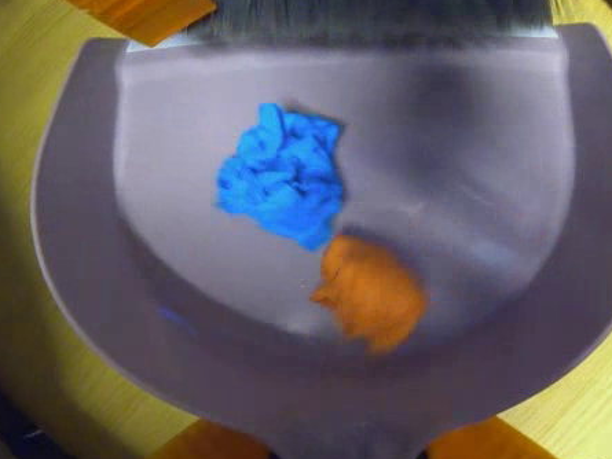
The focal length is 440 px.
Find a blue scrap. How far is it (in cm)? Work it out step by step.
Pixel: (266, 198)
Opposite edges: (237, 147), (342, 195)
Span in the image = sqrt((342 - 237)^2 + (195 - 147)^2) = 115 px
Physical span ≈ 4.3 cm
Distance from the camera = focal length * physical span / span in the image = 440 * 4.3 / 115 = 16.5 cm
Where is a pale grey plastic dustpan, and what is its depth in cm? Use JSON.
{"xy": [491, 147], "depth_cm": 16.0}
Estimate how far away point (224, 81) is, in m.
0.16
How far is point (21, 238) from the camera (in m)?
0.19
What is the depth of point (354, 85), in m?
0.16
